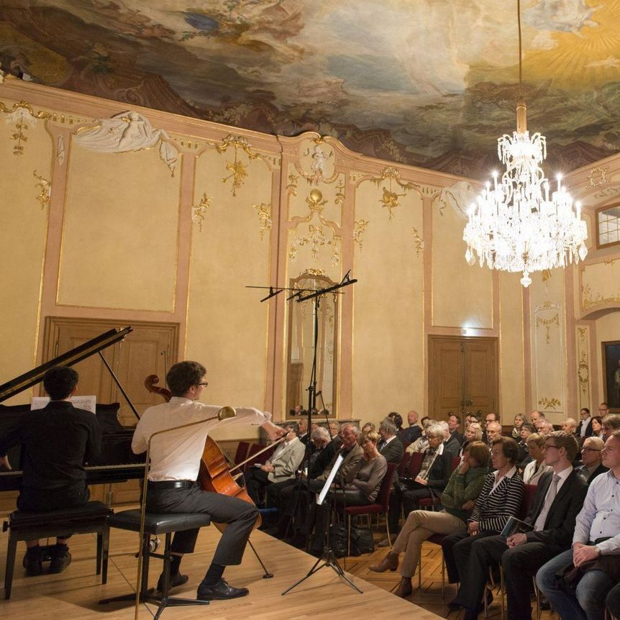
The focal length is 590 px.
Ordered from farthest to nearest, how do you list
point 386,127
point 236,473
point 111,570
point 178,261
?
point 386,127 > point 178,261 > point 236,473 > point 111,570

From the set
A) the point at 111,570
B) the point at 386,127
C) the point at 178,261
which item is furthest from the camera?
the point at 386,127

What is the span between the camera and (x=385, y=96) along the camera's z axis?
8992 mm

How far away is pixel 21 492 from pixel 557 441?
3.66m

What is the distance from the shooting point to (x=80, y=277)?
790 centimetres

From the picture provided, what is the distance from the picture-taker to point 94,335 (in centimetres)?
792

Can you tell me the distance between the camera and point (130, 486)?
25.5 ft

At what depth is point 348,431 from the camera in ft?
19.5

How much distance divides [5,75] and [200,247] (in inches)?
131

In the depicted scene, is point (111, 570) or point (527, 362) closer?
point (111, 570)

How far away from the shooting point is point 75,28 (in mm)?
7484

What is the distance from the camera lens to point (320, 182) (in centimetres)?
957

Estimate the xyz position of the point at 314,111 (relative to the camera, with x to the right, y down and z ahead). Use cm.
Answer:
(7, -318, 941)

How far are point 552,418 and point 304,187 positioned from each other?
6009mm

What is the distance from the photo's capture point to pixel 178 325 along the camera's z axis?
840 centimetres

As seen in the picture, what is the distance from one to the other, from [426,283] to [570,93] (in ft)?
11.9

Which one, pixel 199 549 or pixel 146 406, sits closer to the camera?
pixel 199 549

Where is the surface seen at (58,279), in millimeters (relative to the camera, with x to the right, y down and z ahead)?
(-3313, -403, 7762)

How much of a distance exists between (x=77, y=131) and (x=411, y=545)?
682 centimetres

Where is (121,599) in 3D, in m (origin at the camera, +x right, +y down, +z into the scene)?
(-1.21, 1.87, 3.80)

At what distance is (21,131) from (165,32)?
7.57 ft

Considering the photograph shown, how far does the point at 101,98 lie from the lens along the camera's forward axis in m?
8.20
